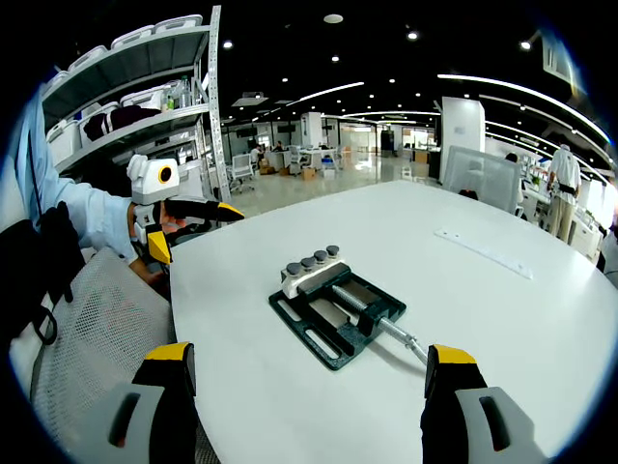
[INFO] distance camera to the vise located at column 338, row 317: 0.2 metres
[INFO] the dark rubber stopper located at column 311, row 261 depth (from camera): 0.3 metres
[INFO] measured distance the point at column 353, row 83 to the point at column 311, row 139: 1.9 metres
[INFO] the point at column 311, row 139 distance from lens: 4.8 metres
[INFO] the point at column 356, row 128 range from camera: 5.2 metres
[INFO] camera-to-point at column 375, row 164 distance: 4.9 metres
